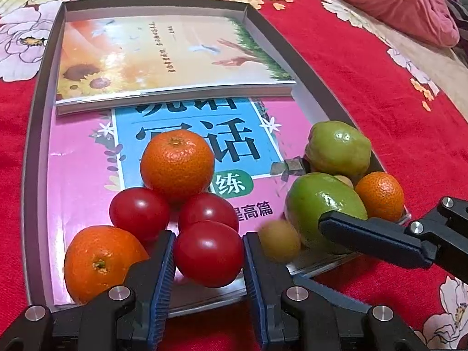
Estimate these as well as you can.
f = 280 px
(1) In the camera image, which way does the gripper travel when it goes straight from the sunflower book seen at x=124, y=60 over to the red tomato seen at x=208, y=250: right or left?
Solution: Right.
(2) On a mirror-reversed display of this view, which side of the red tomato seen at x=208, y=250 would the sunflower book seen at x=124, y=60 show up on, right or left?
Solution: Right.
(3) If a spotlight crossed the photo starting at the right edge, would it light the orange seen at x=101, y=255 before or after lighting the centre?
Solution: After.
